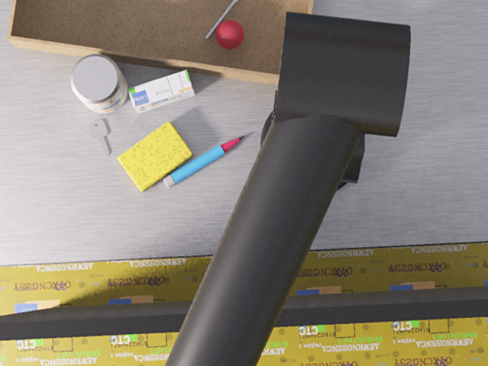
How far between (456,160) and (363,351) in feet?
2.29

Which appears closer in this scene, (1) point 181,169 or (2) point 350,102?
(2) point 350,102

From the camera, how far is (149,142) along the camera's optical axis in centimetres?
205.1

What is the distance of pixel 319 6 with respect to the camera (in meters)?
2.09

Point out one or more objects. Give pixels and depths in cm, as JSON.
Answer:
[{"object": "ball", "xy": [229, 34], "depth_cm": 204.4}, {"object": "marker", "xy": [199, 162], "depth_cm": 206.0}]

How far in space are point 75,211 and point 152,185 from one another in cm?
11.3

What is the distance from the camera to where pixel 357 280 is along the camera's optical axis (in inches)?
105.93

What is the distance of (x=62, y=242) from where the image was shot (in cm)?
206.9

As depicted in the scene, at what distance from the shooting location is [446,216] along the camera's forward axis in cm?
207.0

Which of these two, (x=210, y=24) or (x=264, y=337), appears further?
(x=210, y=24)

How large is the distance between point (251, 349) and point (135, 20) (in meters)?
0.75

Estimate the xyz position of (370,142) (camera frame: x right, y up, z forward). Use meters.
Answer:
(0.176, 0.056, 2.077)

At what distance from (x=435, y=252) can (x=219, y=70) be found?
82.1 centimetres

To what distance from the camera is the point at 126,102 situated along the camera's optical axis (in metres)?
2.08

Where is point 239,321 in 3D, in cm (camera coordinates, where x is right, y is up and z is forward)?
(-0.4, -13.3, 144.5)

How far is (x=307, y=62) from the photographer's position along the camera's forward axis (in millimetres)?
1383

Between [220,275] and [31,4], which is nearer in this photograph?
[220,275]

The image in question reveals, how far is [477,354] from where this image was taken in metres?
2.68
